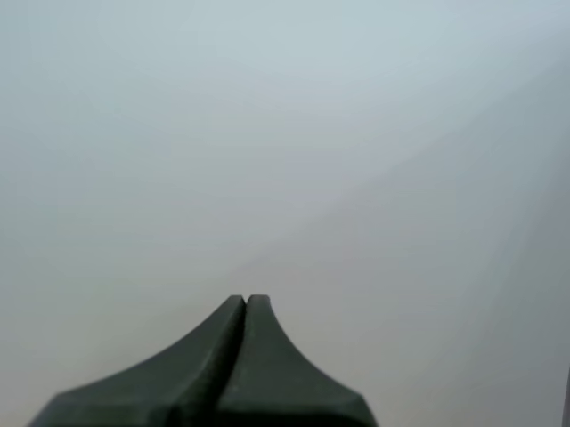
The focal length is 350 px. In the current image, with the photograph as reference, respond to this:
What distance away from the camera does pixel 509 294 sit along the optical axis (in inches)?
18.56

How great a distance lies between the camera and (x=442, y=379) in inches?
18.83

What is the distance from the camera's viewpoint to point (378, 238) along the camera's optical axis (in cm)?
46.2

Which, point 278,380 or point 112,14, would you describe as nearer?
point 278,380

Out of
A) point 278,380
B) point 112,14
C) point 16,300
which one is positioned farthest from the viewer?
point 16,300

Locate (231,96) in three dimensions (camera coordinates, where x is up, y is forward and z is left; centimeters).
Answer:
(15.7, 44.7, 7.3)

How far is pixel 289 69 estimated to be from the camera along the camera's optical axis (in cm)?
44.5

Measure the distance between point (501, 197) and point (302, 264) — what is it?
0.284m

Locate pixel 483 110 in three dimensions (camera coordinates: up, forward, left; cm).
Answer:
(14.1, 45.3, -26.0)

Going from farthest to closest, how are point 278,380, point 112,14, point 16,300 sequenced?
point 16,300
point 112,14
point 278,380

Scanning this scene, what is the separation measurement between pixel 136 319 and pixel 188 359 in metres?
0.458

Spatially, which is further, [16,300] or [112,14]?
[16,300]

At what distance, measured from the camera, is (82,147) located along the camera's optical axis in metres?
0.452

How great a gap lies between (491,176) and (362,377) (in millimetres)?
325

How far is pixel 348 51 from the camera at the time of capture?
1.459 ft

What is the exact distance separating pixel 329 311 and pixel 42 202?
1.358 feet

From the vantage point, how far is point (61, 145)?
452mm

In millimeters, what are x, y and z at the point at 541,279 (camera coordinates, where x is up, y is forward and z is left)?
(-87, 471, -350)

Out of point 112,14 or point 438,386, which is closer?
point 112,14

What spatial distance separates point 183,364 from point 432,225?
0.451 metres

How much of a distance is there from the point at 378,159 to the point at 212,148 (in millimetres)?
219

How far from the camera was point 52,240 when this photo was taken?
46.2cm

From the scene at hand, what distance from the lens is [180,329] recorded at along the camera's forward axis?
1.544ft
